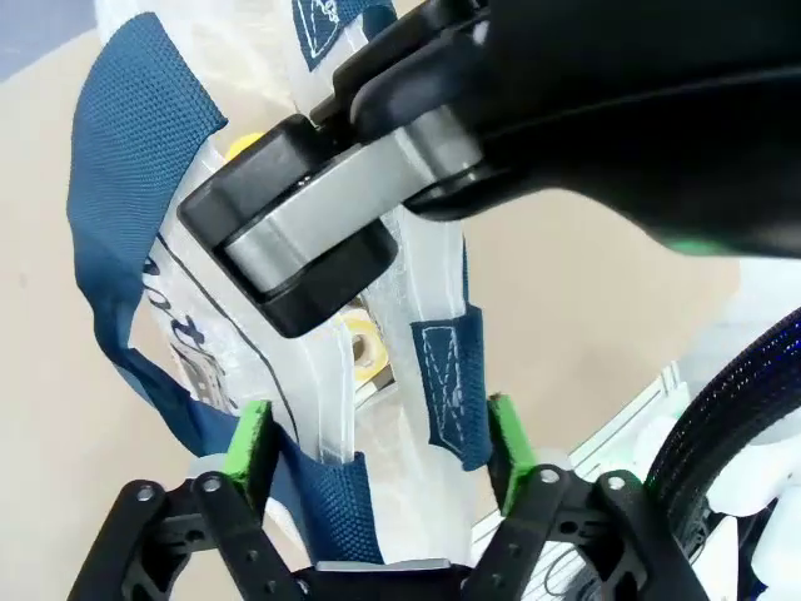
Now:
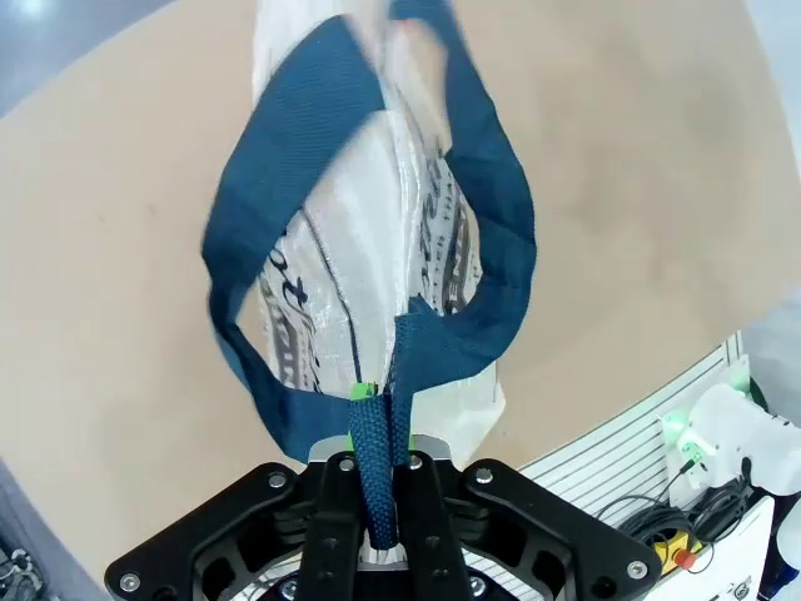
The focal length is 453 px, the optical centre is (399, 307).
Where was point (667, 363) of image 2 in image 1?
[600, 406]
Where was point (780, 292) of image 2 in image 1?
[712, 312]
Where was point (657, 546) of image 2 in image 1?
hidden
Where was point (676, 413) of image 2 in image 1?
[618, 454]
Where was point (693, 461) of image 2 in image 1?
hidden
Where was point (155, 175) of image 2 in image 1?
[25, 247]
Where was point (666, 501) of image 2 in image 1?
hidden
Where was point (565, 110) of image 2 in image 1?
hidden
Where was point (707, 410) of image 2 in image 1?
[650, 445]
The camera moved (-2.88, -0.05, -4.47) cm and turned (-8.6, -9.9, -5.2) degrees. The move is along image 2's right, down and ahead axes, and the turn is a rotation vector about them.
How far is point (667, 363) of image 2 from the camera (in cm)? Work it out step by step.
In image 1: (600, 406)
Lens distortion: too large to triangulate
Depth ~ 48.9 cm
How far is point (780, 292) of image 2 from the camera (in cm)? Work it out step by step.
In image 1: (712, 312)
Lens distortion: too large to triangulate
Depth ~ 50.1 cm
